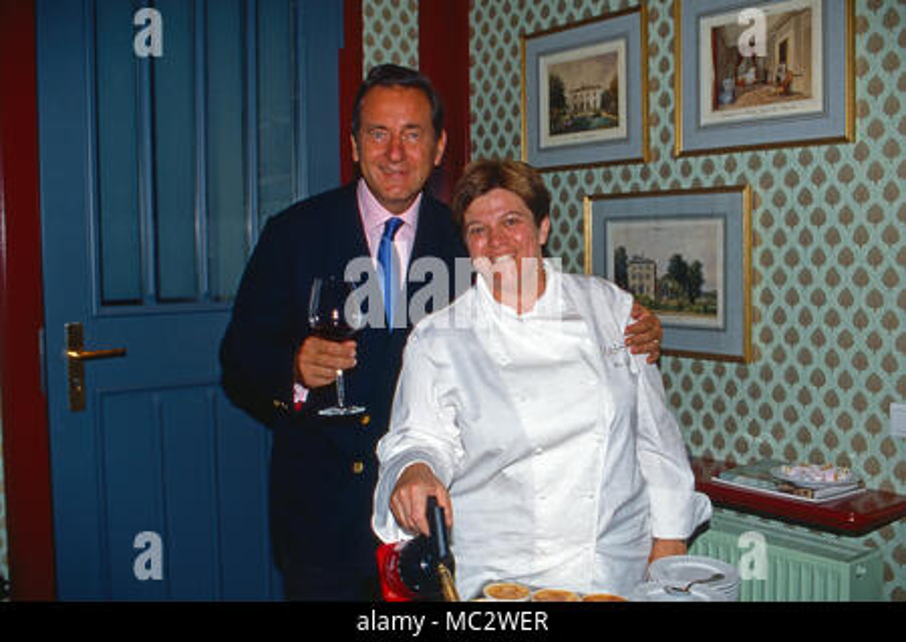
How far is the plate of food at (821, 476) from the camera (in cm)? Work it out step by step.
Edges: (773, 474), (859, 477)
Physical span ≈ 25.8 cm
Apparent span = √((859 - 773)² + (477 - 474)²) = 86 px
Focal length ≈ 820 px
Distance = focal length × physical span / apparent span = 820 × 25.8 / 86 = 246.0 cm
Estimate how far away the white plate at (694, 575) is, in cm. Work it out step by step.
Edges: (648, 574), (739, 580)
Physical span ≈ 13.9 cm
Apparent span = √((739 - 648)² + (580 - 574)²) = 91 px
Distance = focal length × physical span / apparent span = 820 × 13.9 / 91 = 125.3 cm
